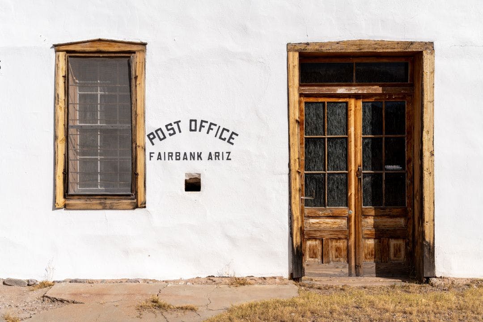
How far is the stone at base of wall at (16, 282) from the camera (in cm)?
523.0
